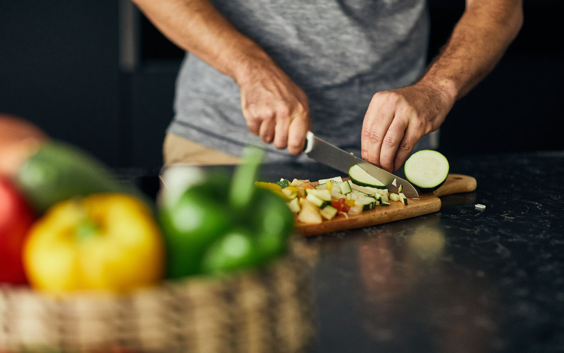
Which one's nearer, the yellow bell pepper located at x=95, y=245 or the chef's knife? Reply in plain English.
The yellow bell pepper is closest.

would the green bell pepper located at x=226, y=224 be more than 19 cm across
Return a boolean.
false

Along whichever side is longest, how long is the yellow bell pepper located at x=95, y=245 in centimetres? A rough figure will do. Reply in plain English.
9 cm, roughly.

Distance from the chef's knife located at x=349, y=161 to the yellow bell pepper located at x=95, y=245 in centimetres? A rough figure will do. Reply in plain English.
It comes to 61 cm.

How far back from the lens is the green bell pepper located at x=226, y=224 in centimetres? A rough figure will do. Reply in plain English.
The depth is 55 cm.

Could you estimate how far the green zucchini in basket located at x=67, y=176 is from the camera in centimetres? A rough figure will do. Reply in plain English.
It's about 55 cm away.

